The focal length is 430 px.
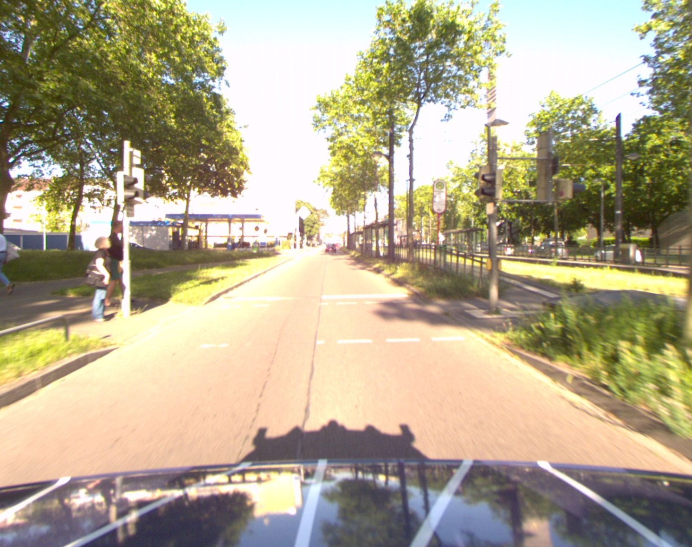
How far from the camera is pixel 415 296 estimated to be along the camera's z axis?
40.1 ft

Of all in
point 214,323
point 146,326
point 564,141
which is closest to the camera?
point 146,326

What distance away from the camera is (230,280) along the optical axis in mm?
15864

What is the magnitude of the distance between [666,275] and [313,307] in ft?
46.3

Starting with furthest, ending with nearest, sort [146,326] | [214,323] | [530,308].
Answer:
[530,308], [214,323], [146,326]

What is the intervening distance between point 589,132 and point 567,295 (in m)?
21.2

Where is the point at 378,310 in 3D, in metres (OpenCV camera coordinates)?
(0.75, 0.86, 10.47)

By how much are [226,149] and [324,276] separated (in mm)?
9873

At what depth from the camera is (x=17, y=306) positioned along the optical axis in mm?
9591

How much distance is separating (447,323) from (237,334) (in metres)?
4.10

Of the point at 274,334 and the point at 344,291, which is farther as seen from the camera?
the point at 344,291

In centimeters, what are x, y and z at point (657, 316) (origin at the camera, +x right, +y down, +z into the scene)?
(381, 51, 556)

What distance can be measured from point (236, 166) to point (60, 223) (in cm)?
7038

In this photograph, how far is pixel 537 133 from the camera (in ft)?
94.9

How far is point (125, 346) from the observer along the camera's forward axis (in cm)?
709

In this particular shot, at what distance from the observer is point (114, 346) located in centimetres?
693

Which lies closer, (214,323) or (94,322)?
(94,322)

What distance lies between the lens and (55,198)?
38.1 meters

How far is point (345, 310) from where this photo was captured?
34.5ft

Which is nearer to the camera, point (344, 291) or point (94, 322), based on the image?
point (94, 322)

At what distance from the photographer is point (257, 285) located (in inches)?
645

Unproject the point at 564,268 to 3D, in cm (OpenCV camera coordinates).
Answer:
(1120, -31, 2292)

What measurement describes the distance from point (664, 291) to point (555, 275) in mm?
5603
